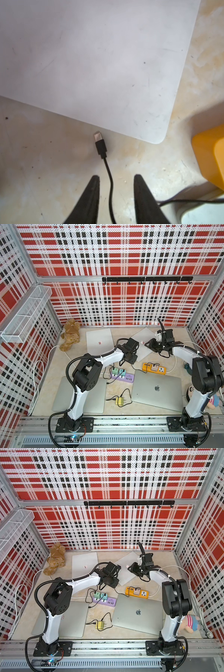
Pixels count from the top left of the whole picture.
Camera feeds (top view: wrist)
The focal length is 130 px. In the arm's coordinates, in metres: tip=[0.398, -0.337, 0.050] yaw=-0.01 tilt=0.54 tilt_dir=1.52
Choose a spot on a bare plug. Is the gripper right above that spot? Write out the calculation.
Bare plug: pixel (99, 142)
Going straight down, the gripper lands at: (114, 163)
Offset right in the picture ~ -0.014 m
Offset up in the picture ~ 0.022 m
Picture right, in the arm's axes = (cos(yaw), sin(yaw)) = (cos(-0.01), sin(-0.01)) = (1.000, -0.010)
Picture up, in the arm's axes = (-sin(yaw), cos(yaw)) = (0.010, 1.000)
Move = offset right * picture right + offset up * picture up = -0.014 * (1.000, -0.010) + 0.022 * (0.010, 1.000) = (-0.014, 0.022) m
Target = tip + move = (0.398, -0.337) + (-0.014, 0.022) = (0.384, -0.315) m
Length of the move = sqrt((-0.014)**2 + 0.022**2) = 0.026 m
Lined up (within 0.02 m)? 0.026 >= 0.02, so no
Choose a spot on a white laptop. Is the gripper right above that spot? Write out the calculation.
White laptop: pixel (80, 67)
Going straight down, the gripper lands at: (114, 163)
Offset right in the picture ~ -0.033 m
Offset up in the picture ~ 0.092 m
Picture right, in the arm's axes = (cos(yaw), sin(yaw)) = (cos(-0.01), sin(-0.01)) = (1.000, -0.010)
Picture up, in the arm's axes = (-sin(yaw), cos(yaw)) = (0.010, 1.000)
Move = offset right * picture right + offset up * picture up = -0.033 * (1.000, -0.010) + 0.092 * (0.010, 1.000) = (-0.032, 0.092) m
Target = tip + move = (0.398, -0.337) + (-0.032, 0.092) = (0.366, -0.245) m
Length of the move = sqrt((-0.032)**2 + 0.092**2) = 0.097 m
Lined up (within 0.02 m)? 0.097 >= 0.02, so no
